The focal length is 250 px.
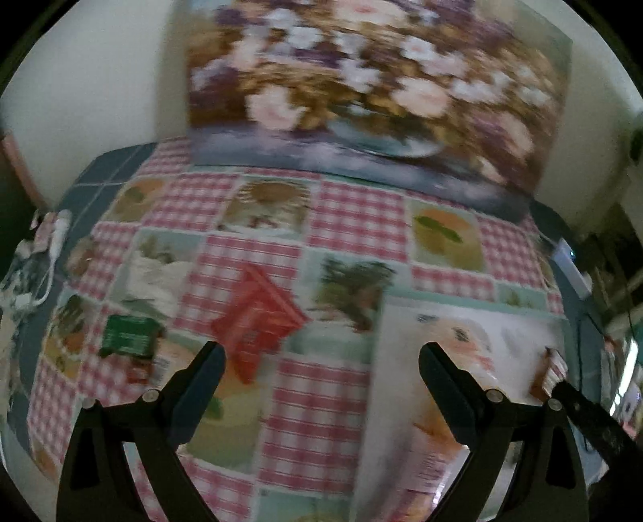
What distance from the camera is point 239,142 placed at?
0.329 metres

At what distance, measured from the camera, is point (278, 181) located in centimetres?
33.8

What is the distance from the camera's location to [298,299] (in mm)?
246

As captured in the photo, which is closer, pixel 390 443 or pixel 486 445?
pixel 486 445

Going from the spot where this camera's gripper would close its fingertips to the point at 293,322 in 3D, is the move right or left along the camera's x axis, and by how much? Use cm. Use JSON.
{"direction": "left", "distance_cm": 2.0}

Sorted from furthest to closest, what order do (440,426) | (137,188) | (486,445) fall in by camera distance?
(137,188), (440,426), (486,445)

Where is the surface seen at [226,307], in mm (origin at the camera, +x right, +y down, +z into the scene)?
(-95, 33, 237)

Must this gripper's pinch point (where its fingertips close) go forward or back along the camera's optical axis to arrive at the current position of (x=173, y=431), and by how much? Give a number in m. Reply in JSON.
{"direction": "back", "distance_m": 0.075}

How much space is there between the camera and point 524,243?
0.309m

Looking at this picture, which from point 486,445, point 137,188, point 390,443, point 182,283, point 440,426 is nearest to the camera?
point 486,445

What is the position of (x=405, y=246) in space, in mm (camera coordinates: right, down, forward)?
(104, -35, 287)

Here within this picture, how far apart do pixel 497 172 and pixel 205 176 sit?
1.521ft

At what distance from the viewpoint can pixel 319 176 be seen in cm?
34.9

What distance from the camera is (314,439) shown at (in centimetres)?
17.8

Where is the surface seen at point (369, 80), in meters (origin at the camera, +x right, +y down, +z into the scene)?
(0.065, -0.253, 0.241)

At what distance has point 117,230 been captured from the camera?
0.936 feet

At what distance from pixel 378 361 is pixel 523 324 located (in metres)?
0.214

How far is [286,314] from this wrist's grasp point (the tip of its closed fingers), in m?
0.063

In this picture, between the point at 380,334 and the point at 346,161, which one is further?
the point at 346,161

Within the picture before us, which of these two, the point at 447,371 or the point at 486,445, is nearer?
the point at 486,445

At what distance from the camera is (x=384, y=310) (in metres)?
0.219

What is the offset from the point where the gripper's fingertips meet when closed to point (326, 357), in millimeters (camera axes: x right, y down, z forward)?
(6, 40, 87)

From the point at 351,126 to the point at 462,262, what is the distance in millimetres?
235

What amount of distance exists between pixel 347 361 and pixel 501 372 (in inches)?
7.12

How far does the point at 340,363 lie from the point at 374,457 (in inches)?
3.75

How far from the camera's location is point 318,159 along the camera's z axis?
0.335 m

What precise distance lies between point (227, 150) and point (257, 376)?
33.4 cm
